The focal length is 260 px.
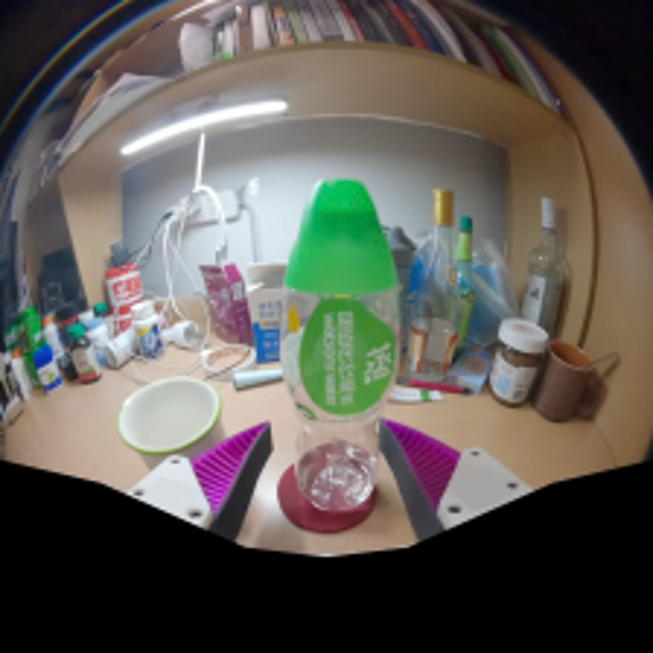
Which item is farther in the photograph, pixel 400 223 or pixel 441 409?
pixel 400 223

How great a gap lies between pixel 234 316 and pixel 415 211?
0.470 meters

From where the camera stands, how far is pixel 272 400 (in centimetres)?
32.9

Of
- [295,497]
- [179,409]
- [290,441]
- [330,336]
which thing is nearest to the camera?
[330,336]

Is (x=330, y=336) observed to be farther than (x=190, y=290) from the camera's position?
No

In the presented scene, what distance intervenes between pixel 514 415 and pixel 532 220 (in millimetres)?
376

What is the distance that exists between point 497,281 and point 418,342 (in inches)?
7.37

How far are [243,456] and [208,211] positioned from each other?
24.48 inches

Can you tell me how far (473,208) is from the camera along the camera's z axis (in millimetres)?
522

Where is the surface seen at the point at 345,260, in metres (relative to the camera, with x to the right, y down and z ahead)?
(0.008, -0.027, 0.104)

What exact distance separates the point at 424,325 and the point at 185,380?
0.987ft

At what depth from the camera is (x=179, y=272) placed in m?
0.615

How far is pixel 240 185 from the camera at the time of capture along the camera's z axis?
21.21 inches

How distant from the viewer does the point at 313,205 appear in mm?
106

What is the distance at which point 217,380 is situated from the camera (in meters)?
0.365

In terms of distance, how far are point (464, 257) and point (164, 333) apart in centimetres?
60.6

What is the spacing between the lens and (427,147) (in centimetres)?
47.6

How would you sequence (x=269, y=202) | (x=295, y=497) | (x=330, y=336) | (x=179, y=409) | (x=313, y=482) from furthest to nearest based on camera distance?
(x=269, y=202) → (x=179, y=409) → (x=295, y=497) → (x=313, y=482) → (x=330, y=336)

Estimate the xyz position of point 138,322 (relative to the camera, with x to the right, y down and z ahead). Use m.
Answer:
(-0.348, -0.006, 0.376)

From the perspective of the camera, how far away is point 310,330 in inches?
4.42

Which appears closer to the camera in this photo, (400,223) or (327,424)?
(327,424)

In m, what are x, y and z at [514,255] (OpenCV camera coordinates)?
(0.416, -0.155, 0.434)

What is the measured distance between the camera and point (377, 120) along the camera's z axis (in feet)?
1.516
